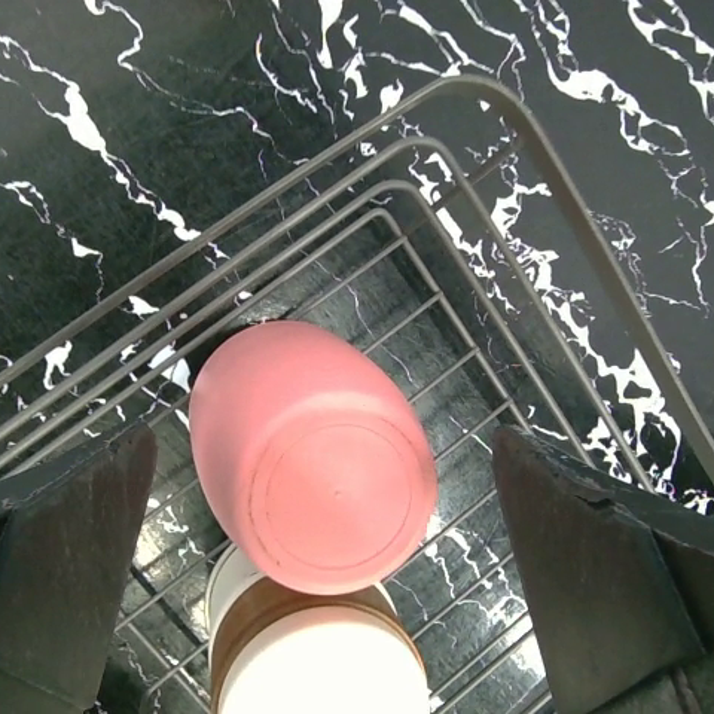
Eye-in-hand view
Would the dish rack @ 496,179 be on the left or right hand side of a person looking over the camera's shoulder?
right

If an object at the centre and the dish rack @ 496,179 were listed from left to right, would the dish rack @ 496,179 be listed after or before the centre object?
after

